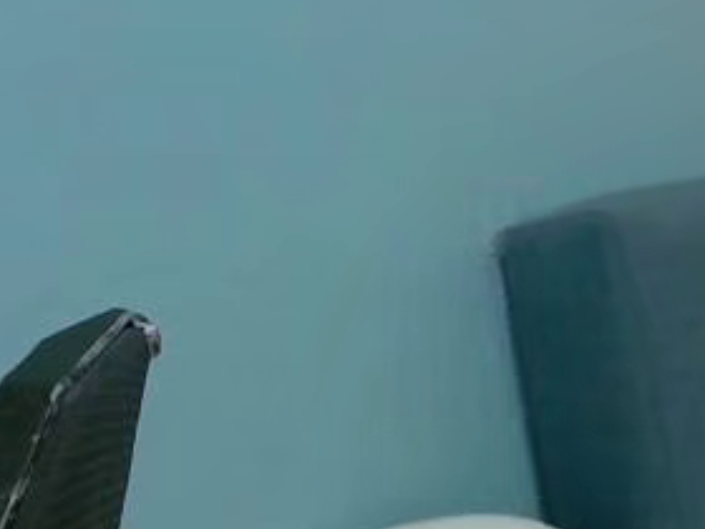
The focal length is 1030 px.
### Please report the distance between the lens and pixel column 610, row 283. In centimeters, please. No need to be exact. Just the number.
47

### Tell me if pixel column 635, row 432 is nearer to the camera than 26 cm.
No.

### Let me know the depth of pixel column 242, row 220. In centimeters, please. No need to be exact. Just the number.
46

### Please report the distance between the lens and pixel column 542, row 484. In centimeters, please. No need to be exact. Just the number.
51

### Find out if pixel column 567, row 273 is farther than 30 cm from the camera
Yes.

